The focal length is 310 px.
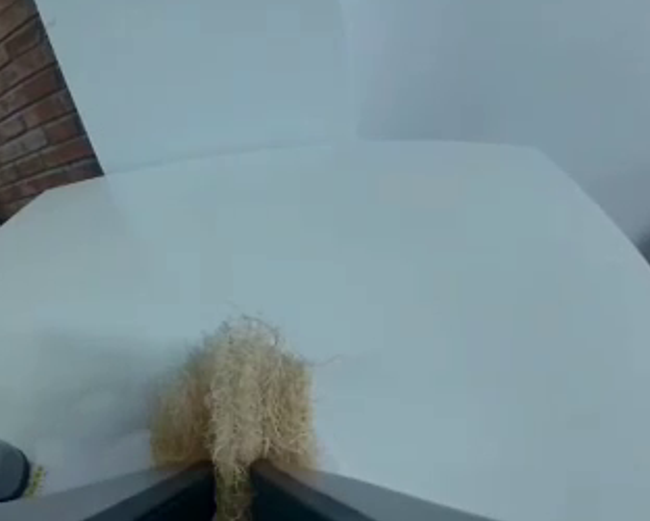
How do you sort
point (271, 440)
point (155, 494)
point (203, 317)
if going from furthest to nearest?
point (203, 317), point (271, 440), point (155, 494)

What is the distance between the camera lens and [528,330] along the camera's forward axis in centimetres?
16.7

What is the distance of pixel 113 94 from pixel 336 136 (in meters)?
0.322

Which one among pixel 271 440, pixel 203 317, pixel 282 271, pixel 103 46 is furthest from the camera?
pixel 103 46

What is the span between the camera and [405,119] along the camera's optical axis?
0.424 meters

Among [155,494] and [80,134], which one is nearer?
[155,494]

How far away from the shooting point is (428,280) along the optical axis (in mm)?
201

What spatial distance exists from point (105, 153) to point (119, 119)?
0.228 ft

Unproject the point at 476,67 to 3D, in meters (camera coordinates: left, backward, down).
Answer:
(-0.201, -0.383, -0.245)

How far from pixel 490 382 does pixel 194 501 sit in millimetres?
140

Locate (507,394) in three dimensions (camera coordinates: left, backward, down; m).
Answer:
(-0.089, -0.139, 0.060)

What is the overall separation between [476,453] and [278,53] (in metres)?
0.414

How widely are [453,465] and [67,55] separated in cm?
60.9

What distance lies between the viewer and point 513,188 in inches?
11.50

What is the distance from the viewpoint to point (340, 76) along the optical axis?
36.4 centimetres

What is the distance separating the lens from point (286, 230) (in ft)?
0.834

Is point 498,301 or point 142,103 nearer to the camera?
point 498,301

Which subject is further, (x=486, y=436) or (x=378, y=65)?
(x=378, y=65)

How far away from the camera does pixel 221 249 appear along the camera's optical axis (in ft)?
0.793

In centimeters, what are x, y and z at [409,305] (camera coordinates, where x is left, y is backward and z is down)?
(-4.9, -18.5, 2.5)

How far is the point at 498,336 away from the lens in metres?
0.165

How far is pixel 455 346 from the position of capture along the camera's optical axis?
0.162 meters

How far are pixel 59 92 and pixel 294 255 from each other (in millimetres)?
733
